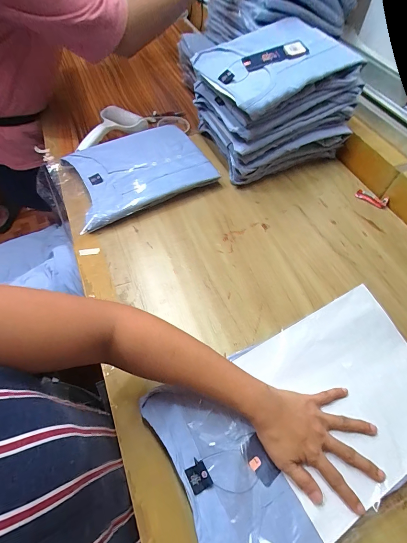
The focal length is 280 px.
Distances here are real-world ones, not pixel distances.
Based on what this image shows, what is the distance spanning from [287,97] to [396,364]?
1.499ft

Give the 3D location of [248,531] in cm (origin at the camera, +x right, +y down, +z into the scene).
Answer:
(4.7, 26.9, 29.1)

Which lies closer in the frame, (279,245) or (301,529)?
(301,529)

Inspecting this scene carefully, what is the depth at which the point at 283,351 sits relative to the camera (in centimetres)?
38.4

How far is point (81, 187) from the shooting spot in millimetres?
573

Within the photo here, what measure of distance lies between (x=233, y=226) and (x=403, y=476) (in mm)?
425

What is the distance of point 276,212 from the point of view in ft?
1.85

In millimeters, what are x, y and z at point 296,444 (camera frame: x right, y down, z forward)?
(103, 192, 313)

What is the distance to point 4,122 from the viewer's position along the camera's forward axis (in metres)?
0.70

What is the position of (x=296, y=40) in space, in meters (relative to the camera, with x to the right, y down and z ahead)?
(0.178, -0.445, 0.543)

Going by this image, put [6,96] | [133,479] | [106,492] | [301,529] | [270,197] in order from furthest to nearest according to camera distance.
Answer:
[6,96] > [270,197] > [133,479] > [301,529] > [106,492]

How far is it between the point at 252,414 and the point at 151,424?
0.12 m

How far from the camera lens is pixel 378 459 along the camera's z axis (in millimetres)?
331

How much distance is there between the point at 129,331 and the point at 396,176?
584 millimetres

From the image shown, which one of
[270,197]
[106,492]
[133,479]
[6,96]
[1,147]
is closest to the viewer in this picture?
[106,492]

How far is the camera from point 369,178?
61.7 cm

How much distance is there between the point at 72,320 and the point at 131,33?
56.0cm

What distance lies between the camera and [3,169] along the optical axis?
81.2 centimetres

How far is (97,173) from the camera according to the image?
1.842ft

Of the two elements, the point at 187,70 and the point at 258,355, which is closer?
the point at 258,355

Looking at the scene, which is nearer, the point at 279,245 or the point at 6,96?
the point at 279,245

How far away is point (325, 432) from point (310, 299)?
20.2 cm

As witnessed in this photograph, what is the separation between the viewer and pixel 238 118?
0.51m
